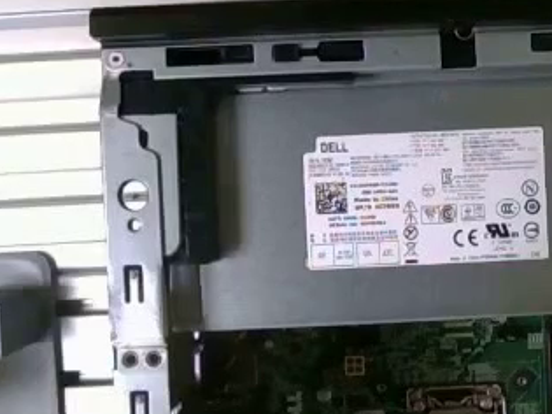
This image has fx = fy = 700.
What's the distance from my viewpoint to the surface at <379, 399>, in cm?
36.2 cm

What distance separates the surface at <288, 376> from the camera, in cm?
36.7 cm

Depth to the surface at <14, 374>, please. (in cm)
38.6 cm

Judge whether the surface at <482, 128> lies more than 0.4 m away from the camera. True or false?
false

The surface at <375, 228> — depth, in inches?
8.7 in

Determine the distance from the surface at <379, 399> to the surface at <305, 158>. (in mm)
187 mm

